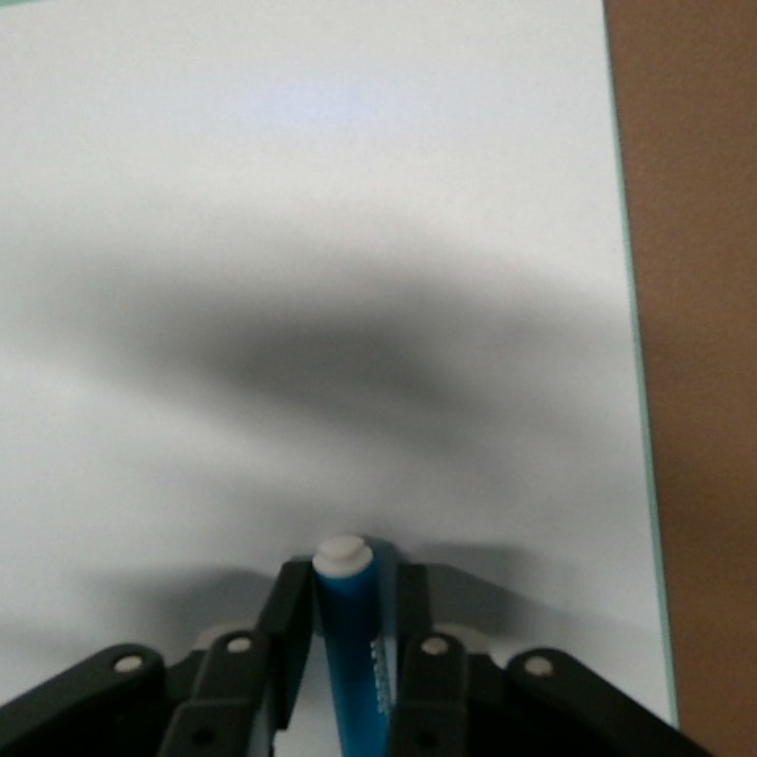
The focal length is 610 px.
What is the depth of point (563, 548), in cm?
16.3
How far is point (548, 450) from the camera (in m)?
0.158
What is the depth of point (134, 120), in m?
0.142
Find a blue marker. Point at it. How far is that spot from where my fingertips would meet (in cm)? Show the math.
Where the fingertips would meet: at (357, 603), depth ~ 16.4 cm
Blue marker: at (343, 560), depth ~ 15.1 cm
Ahead = object depth - fingertip depth = 15.1 - 16.4 = -1.3 cm
Right of the fingertips ~ -0.3 cm
Down from the fingertips ~ -1.5 cm
Total distance = sqrt(ahead**2 + right**2 + down**2) = sqrt((-1.3)**2 + (-0.3)**2 + (-1.5)**2) = 2.0 cm
